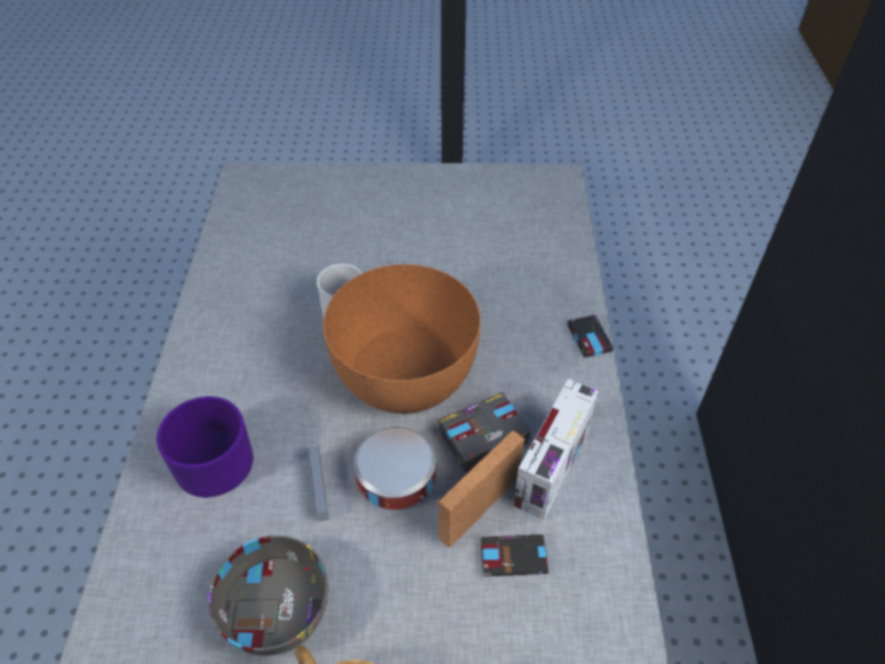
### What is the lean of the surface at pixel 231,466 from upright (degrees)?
approx. 1°

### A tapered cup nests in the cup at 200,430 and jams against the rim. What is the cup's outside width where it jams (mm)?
approx. 80 mm

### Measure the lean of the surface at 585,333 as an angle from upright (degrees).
approx. 90°

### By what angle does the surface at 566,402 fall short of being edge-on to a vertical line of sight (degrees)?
approx. 90°

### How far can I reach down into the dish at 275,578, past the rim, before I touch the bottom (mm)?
approx. 33 mm

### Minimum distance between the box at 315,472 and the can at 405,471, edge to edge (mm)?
approx. 34 mm

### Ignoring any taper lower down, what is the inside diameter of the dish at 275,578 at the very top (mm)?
approx. 104 mm

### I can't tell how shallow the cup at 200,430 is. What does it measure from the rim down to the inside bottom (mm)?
approx. 55 mm

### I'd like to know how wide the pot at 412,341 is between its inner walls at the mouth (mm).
approx. 171 mm

